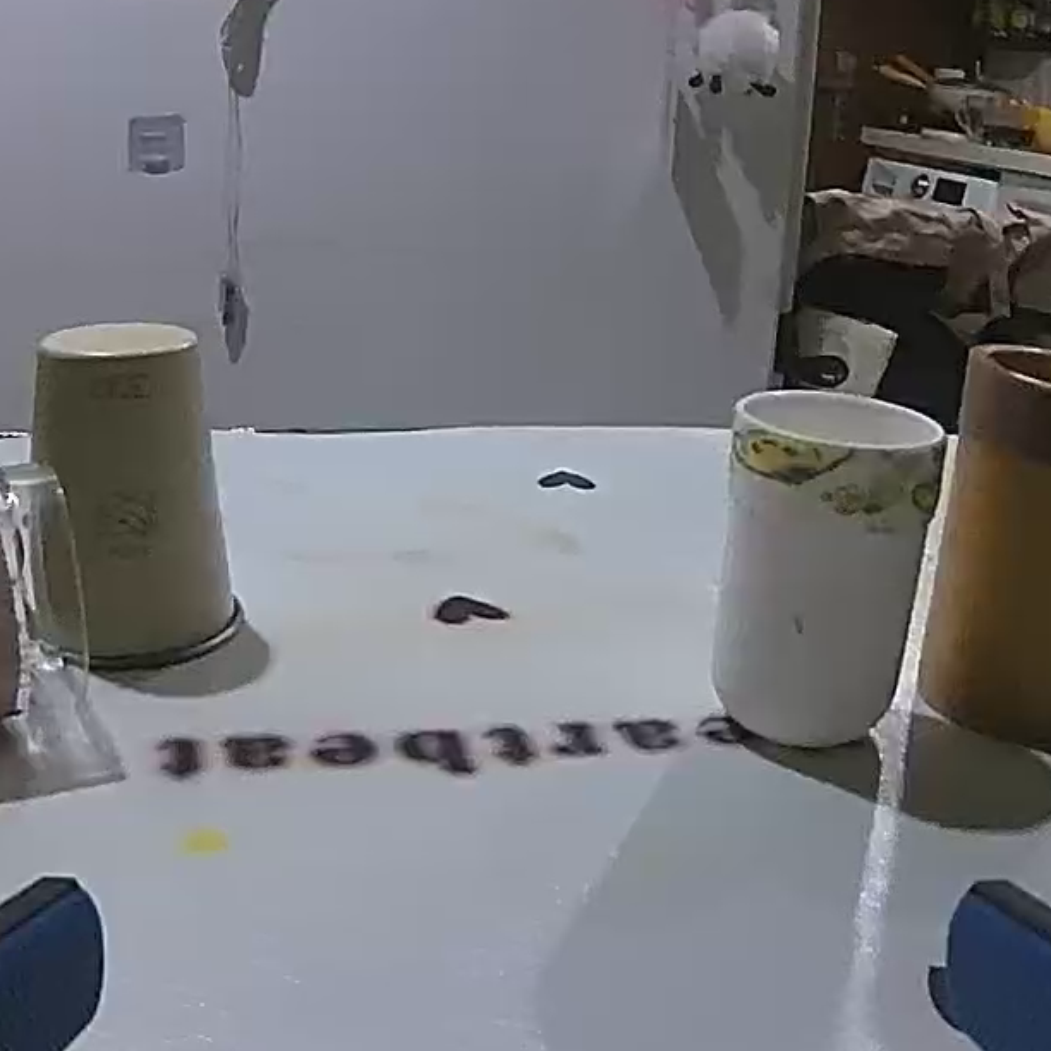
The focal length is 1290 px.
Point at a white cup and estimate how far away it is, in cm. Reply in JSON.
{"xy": [828, 474], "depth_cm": 35.2}
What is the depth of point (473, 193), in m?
1.241
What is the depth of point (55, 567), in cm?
40.5
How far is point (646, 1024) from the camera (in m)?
0.276
